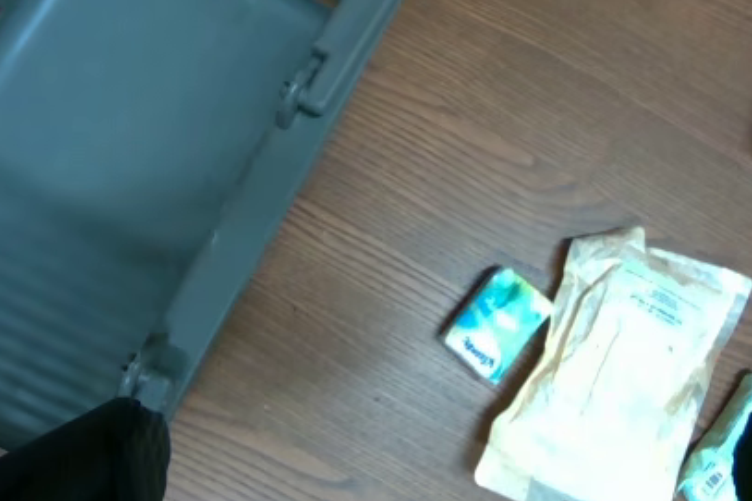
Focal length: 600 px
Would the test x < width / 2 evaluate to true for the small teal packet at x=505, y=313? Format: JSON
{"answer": "no"}
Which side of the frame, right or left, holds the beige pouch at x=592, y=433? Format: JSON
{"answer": "right"}
